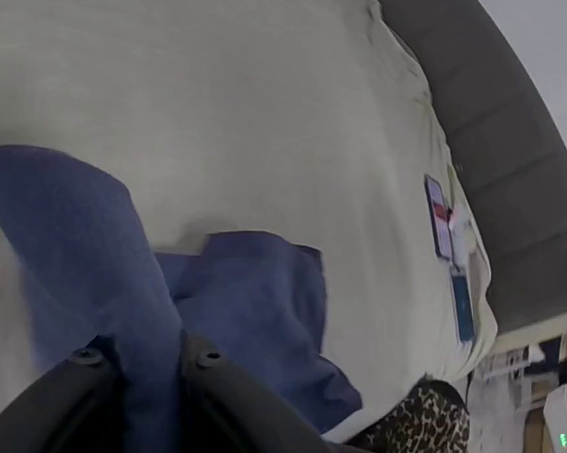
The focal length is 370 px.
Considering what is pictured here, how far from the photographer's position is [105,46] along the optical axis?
29.2cm

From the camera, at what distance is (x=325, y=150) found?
507 millimetres

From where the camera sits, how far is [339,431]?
39.3 centimetres

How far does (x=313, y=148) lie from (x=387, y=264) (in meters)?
0.201

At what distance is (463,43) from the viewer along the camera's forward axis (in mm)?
871

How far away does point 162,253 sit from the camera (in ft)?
0.874

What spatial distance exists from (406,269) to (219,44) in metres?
0.430

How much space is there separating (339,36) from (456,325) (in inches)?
24.06

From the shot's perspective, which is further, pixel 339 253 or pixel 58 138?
pixel 339 253

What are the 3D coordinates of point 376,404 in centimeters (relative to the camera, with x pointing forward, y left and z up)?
(45.1, -13.3, -22.6)

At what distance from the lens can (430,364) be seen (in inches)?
22.97

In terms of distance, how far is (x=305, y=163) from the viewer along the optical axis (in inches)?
18.21

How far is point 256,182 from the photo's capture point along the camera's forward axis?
38.9cm

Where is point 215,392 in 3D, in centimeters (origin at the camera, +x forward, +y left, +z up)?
(8.3, 1.4, -4.0)

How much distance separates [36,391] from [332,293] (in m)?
0.380

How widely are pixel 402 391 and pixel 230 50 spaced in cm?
52.1

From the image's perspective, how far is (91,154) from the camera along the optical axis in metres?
0.256

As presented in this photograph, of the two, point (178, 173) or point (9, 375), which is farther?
point (178, 173)

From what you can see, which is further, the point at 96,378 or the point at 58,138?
the point at 58,138

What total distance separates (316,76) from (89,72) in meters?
0.383

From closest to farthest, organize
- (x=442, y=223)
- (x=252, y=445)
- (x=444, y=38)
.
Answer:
1. (x=252, y=445)
2. (x=442, y=223)
3. (x=444, y=38)

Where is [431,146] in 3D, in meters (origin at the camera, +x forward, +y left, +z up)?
(0.812, -0.345, 0.165)

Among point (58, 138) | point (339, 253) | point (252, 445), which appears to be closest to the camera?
point (252, 445)
